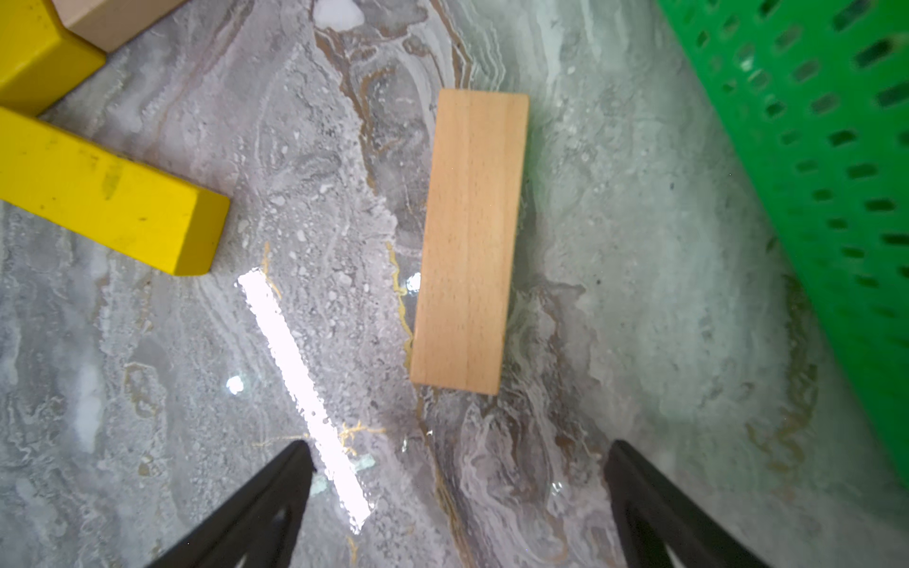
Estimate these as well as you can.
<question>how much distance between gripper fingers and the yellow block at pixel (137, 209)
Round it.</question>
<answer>~13 cm</answer>
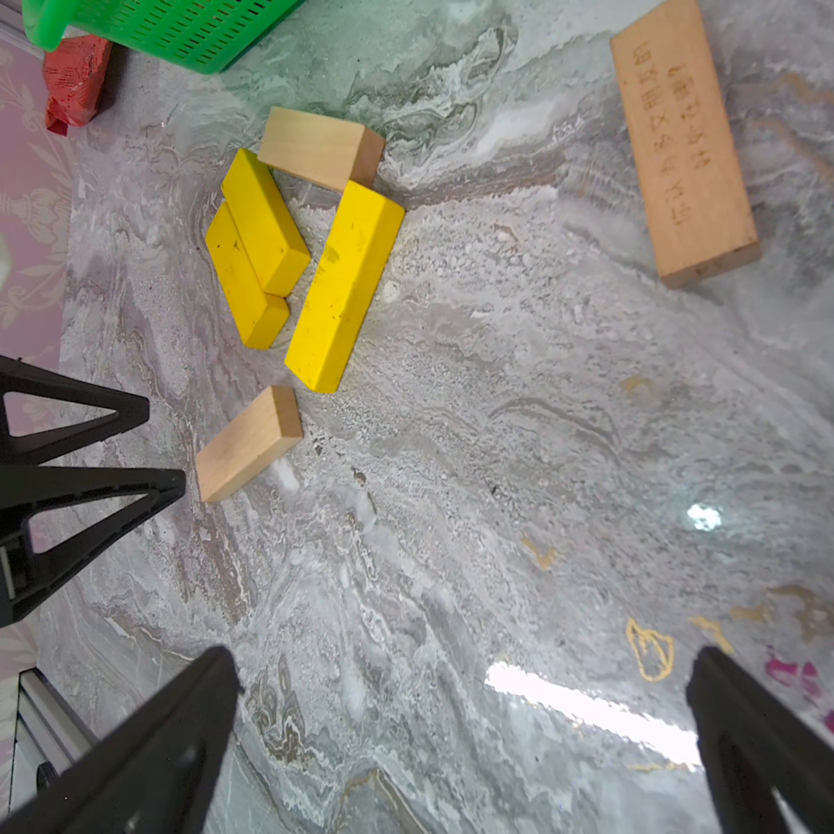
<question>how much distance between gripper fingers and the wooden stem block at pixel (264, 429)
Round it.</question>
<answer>~19 cm</answer>
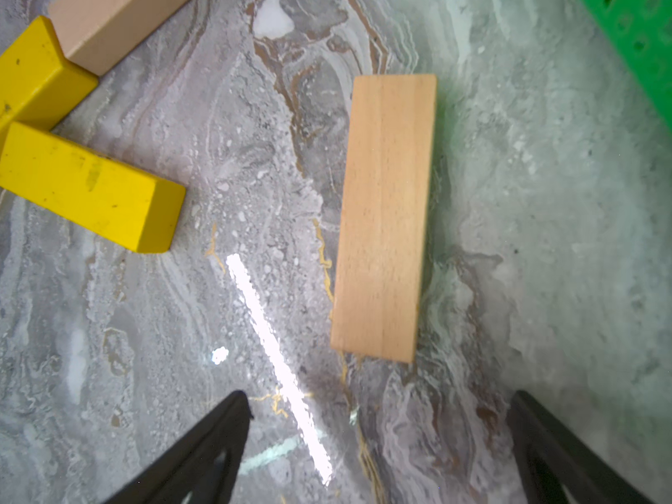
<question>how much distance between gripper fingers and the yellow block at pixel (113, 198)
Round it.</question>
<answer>~13 cm</answer>
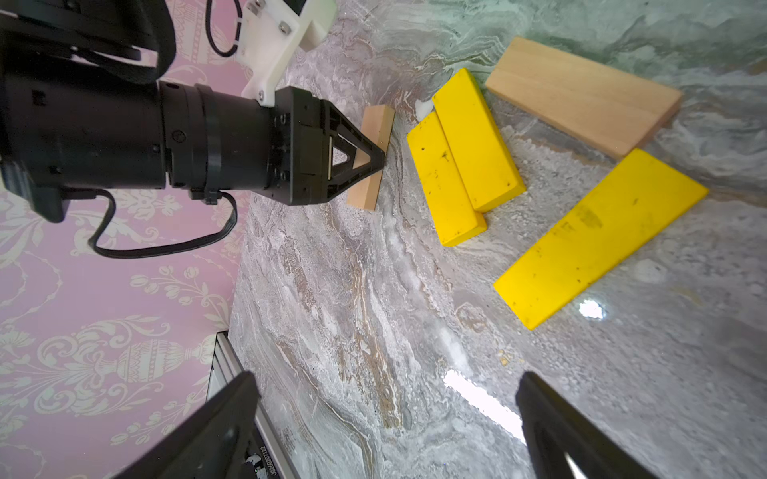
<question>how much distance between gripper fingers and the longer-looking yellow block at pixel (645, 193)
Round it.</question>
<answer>~13 cm</answer>
